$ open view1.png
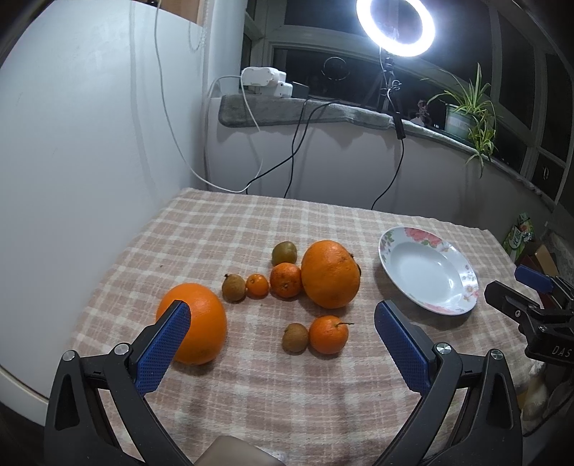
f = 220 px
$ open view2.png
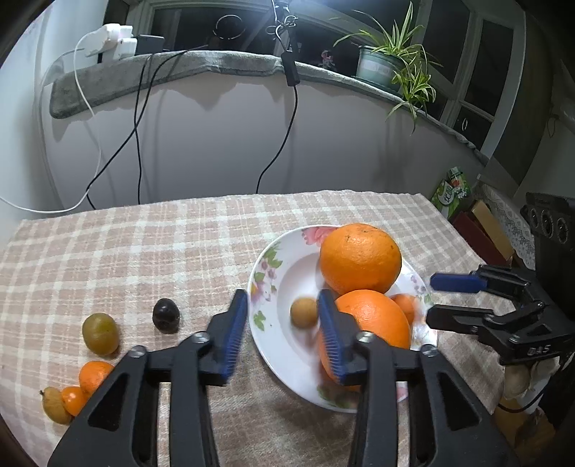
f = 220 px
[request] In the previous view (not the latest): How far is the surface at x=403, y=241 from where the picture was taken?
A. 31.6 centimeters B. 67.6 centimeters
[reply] A
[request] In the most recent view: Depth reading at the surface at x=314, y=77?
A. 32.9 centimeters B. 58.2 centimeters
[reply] A
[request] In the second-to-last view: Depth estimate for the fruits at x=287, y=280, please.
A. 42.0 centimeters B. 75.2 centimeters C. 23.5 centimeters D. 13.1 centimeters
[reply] C
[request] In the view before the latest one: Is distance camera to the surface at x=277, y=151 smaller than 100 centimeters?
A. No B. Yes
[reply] B
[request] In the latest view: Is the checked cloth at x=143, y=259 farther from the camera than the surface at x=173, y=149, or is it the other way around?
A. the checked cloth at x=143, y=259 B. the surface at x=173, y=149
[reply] B
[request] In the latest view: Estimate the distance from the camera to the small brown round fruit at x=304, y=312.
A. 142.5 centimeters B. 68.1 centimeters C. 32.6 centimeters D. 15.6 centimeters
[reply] D
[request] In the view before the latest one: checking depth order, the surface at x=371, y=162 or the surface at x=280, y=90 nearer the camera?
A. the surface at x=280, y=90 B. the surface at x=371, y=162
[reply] A
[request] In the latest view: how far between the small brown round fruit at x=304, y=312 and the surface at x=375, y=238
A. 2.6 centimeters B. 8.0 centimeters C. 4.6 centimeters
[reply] B
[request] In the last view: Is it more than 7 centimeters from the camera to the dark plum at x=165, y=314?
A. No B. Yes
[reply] B
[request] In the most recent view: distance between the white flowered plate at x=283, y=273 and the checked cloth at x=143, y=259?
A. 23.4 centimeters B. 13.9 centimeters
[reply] B
